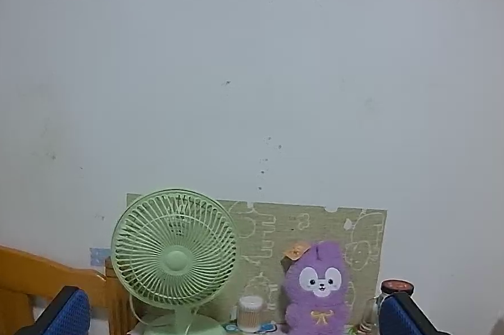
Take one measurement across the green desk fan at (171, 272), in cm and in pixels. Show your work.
Real size ≈ 19.9 cm
Edge pixels: (113, 266), (228, 278)
Size in pixels = √((228 - 113)² + (278 - 266)²) = 116 px
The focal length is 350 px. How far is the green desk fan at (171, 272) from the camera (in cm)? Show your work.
Depth = focal length · real size / size in pixels = 350 · 19.9 / 116 = 60.0 cm
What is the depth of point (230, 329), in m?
0.732
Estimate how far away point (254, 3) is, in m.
0.717
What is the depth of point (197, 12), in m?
0.719
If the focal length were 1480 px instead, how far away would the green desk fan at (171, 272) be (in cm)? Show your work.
Depth = focal length · real size / size in pixels = 1480 · 19.9 / 116 = 253.9 cm
